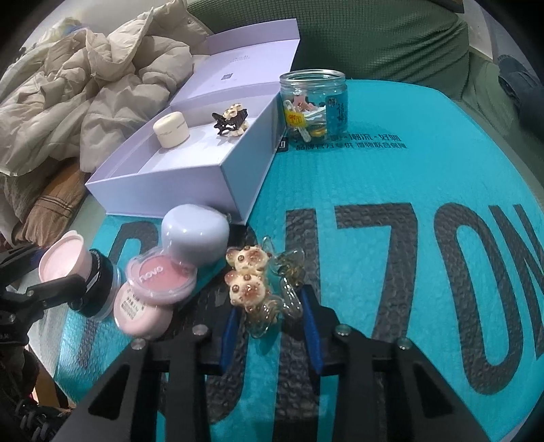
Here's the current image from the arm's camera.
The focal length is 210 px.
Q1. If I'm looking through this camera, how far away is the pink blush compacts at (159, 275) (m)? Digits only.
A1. 0.128

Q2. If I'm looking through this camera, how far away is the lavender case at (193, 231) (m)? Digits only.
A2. 0.126

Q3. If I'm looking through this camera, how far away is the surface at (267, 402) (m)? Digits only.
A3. 0.092

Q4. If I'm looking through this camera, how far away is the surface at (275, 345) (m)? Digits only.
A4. 0.114

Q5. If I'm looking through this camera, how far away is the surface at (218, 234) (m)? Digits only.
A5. 0.134

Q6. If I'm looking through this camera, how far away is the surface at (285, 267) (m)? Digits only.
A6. 0.131

